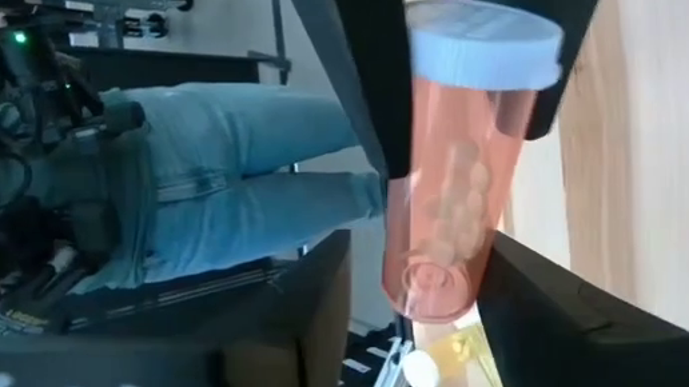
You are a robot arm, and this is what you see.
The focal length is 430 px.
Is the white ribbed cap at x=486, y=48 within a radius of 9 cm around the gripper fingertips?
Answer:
yes
